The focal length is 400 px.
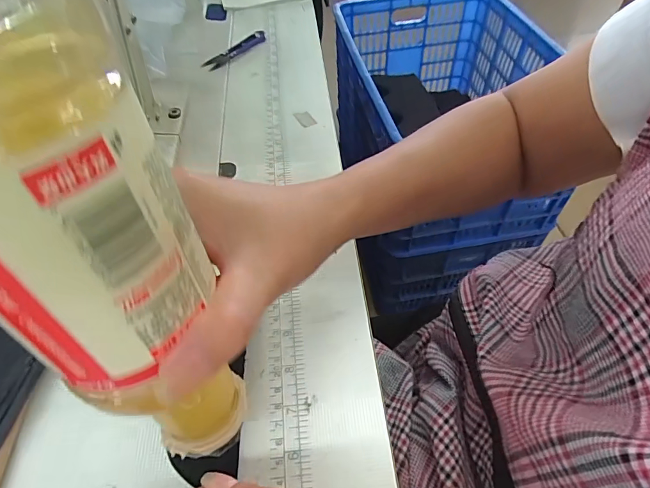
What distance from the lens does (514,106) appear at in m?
0.308

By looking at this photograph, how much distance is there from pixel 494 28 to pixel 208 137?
92.0 cm

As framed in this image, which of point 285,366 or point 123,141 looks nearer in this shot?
point 123,141

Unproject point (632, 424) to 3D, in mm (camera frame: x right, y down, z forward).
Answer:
(138, 81, 181)

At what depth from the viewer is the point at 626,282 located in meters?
0.201

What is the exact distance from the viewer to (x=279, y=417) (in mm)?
243

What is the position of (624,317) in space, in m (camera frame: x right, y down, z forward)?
(0.152, 0.037, 0.205)

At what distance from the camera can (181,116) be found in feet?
1.314

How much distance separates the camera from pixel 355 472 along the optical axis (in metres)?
0.225

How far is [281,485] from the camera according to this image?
0.726ft

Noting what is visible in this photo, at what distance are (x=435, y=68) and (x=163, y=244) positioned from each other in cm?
123.0

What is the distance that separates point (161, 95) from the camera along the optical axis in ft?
1.336

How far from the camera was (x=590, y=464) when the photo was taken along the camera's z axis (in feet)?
0.583

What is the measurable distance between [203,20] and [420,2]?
2.451ft

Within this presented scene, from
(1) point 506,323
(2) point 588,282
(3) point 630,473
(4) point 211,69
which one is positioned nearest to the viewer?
(3) point 630,473

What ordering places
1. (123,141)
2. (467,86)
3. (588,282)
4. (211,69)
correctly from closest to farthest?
(123,141) → (588,282) → (211,69) → (467,86)

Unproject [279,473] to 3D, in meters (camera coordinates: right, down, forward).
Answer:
(-0.025, 0.127, 0.225)

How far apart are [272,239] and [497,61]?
1.113 m

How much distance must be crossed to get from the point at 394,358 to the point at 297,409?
135 millimetres

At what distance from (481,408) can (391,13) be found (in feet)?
3.359

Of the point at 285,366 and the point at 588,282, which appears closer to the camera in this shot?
the point at 588,282

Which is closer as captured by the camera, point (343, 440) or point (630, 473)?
point (630, 473)

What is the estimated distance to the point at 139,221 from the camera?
0.108 meters
